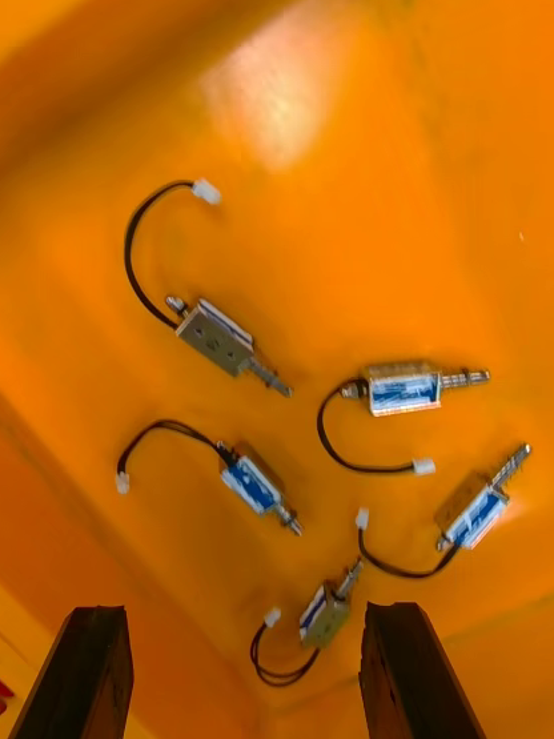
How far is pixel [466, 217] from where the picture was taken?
0.202 meters
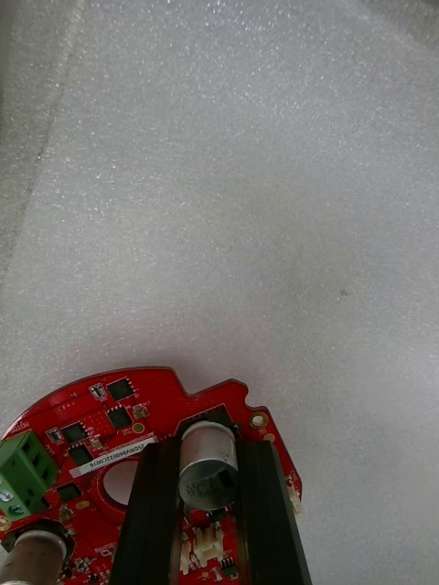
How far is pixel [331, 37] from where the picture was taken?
0.090 meters
